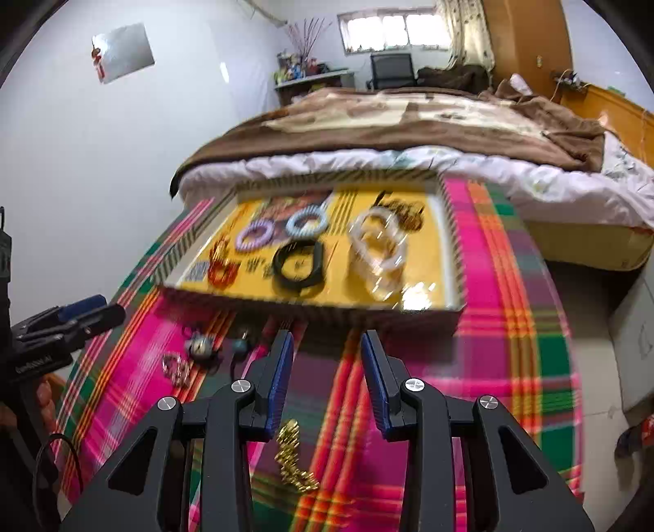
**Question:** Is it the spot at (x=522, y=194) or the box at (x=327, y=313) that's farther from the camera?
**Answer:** The spot at (x=522, y=194)

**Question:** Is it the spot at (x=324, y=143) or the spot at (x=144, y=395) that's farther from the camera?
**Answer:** The spot at (x=324, y=143)

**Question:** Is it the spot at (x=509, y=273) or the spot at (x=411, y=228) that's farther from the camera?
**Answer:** The spot at (x=411, y=228)

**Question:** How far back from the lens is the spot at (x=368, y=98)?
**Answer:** 118.2 cm

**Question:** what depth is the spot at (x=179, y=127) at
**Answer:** 124.7 cm

